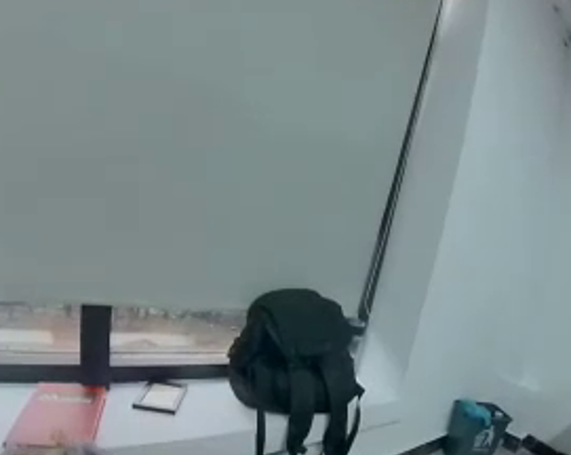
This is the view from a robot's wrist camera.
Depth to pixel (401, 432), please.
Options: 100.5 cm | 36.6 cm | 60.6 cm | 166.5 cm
100.5 cm
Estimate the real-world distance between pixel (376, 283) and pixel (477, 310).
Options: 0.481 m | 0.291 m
0.481 m
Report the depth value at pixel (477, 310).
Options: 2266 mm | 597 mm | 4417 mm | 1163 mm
1163 mm
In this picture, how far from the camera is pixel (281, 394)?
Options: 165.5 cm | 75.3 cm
75.3 cm
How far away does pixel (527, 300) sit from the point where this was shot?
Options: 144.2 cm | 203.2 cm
144.2 cm
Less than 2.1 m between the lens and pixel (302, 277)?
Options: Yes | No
Yes
